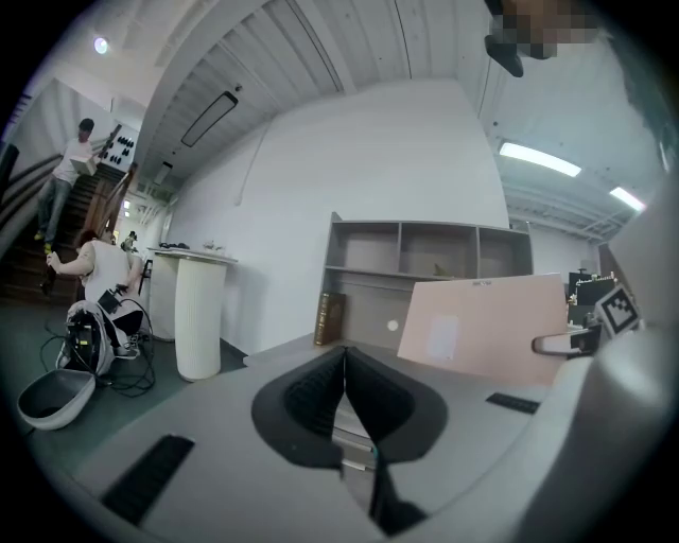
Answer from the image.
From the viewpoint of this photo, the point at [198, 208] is 170.2 centimetres away.
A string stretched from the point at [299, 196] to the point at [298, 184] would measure 11.7 centimetres.
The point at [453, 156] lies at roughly 67.9 centimetres from the camera.
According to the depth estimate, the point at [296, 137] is 114.8 centimetres from the camera.
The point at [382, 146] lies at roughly 84.2 centimetres from the camera.
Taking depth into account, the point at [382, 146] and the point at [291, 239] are 82.7 centimetres apart.
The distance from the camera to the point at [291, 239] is 97.9 centimetres.
